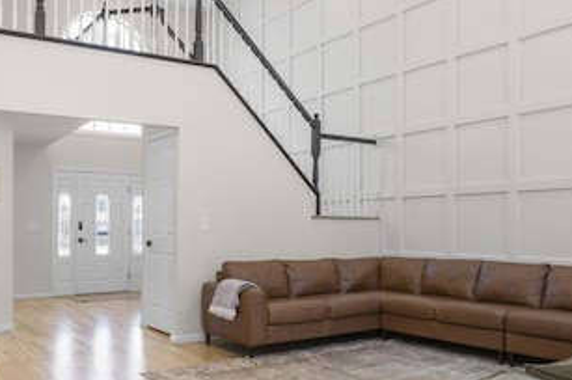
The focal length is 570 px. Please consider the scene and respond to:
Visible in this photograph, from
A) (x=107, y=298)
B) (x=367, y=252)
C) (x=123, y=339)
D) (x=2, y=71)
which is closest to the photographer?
(x=2, y=71)

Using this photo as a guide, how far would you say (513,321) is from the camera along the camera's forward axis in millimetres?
4747

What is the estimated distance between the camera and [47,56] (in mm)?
5214

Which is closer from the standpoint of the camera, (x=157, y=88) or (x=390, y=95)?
(x=157, y=88)

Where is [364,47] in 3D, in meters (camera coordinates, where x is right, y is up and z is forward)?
(1.00, 1.80, 7.51)

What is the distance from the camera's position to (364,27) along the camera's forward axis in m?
7.52

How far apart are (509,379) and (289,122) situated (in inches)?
236

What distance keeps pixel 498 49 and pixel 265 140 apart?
8.48 ft

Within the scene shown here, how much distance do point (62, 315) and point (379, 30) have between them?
18.3ft

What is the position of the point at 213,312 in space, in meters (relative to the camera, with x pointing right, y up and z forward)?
(-0.71, -1.20, 5.42)

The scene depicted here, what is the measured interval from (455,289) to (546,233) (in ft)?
3.28

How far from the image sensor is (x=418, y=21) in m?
6.80

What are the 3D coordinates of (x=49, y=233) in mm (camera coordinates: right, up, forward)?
(-3974, -757, 9382)

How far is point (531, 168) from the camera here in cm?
559

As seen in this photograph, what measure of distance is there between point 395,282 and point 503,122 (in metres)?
2.00

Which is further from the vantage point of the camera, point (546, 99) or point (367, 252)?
point (367, 252)

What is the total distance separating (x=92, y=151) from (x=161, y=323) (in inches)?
184

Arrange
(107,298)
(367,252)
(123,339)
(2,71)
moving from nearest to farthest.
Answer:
1. (2,71)
2. (123,339)
3. (367,252)
4. (107,298)

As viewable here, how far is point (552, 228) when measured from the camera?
17.8 feet

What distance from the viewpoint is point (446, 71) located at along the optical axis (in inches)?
252

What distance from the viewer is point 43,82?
204 inches

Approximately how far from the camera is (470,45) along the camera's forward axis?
6163 millimetres
